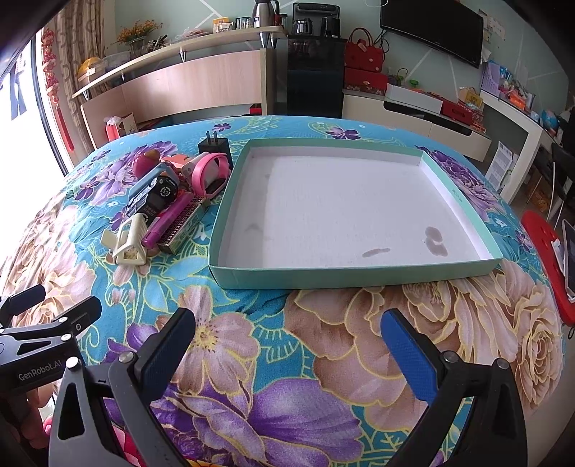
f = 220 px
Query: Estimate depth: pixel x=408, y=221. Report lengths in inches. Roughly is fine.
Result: About 9 inches.
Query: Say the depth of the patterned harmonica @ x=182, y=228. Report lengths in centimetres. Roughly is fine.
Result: About 20 centimetres.
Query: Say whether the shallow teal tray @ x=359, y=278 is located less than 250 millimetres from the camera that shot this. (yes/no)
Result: Yes.
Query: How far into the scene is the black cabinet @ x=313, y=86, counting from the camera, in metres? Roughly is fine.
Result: About 1.02 metres.
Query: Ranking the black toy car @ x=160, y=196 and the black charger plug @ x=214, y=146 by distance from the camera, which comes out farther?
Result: The black charger plug.
